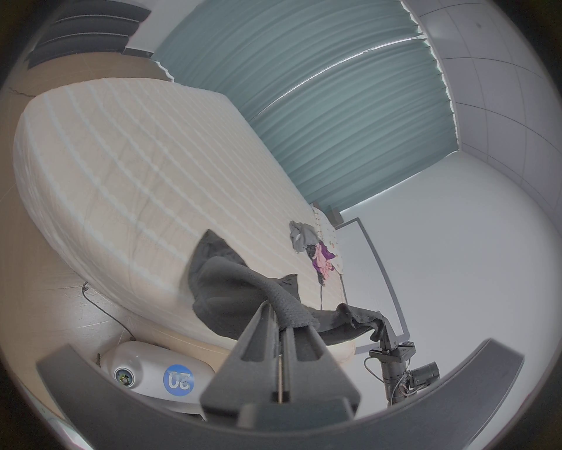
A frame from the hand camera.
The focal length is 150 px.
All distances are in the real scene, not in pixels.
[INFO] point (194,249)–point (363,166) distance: 205 centimetres
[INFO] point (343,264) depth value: 154 centimetres
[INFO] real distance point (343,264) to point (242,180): 137 centimetres
